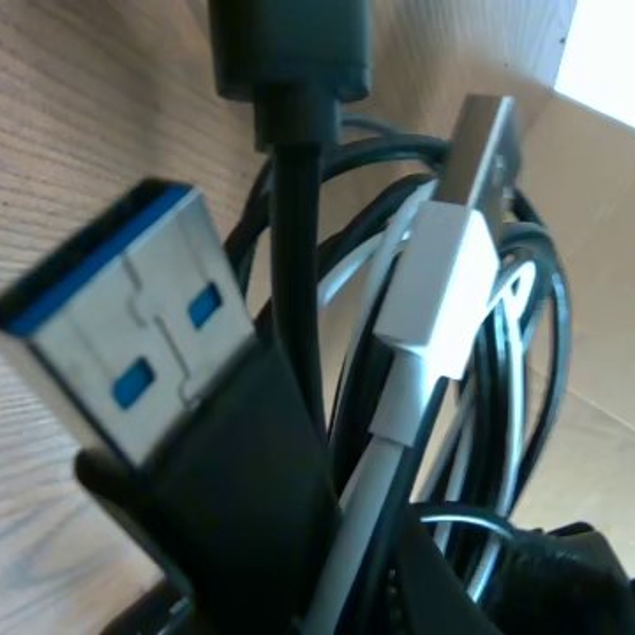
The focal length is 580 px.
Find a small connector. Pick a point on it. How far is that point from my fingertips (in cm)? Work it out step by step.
Where the fingertips would meet: at (331, 521), depth ≈ 9.5 cm
Small connector: at (119, 327), depth ≈ 4.6 cm
Forward = object depth − fingertip depth = 4.6 − 9.5 = -4.9 cm
Right of the fingertips ≈ -1.6 cm
Down from the fingertips ≈ -3.3 cm
Distance = √(forward² + right² + down²) = √((-4.9)² + (-1.6)² + (-3.3)²) = 6.1 cm
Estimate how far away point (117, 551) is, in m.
0.363
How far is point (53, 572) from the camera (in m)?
0.296
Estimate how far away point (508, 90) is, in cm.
63.1
